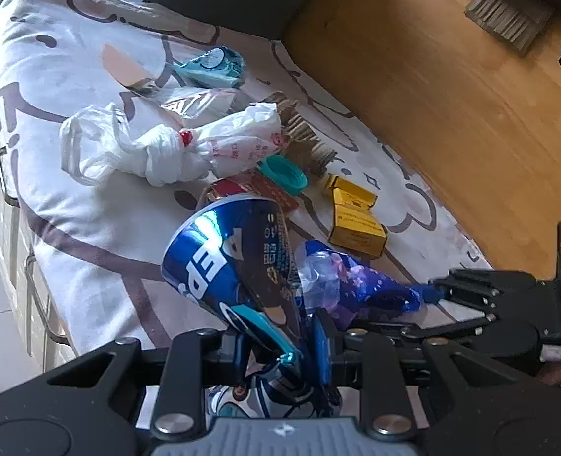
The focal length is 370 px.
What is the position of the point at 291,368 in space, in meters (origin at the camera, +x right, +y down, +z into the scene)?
(0.004, 0.045, 0.112)

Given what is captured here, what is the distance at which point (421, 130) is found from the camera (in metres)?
0.62

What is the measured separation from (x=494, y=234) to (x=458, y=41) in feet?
1.16

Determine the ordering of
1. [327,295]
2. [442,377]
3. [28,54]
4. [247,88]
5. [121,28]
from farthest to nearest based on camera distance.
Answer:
1. [247,88]
2. [121,28]
3. [28,54]
4. [327,295]
5. [442,377]

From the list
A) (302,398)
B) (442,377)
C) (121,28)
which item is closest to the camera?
(442,377)

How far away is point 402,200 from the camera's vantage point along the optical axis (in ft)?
1.82

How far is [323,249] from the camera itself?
0.29 metres

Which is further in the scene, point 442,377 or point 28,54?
point 28,54

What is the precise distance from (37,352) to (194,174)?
391 millimetres

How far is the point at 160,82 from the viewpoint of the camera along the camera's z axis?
386 millimetres

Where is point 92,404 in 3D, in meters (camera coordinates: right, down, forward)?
(-0.038, 0.035, 0.061)

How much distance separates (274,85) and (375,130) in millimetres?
213

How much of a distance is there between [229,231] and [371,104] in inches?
24.66

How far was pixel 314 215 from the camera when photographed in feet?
1.23

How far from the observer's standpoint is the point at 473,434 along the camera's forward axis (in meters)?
0.05

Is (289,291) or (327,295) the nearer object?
(289,291)

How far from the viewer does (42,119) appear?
234 millimetres

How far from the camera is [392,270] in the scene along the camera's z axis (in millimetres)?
386

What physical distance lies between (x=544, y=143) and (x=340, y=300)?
50.8 cm

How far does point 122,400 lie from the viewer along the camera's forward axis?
72 millimetres

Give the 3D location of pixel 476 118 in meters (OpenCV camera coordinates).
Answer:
(0.342, -0.192, 0.557)

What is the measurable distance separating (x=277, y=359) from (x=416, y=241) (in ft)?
1.36

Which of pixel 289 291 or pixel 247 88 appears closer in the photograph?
pixel 289 291
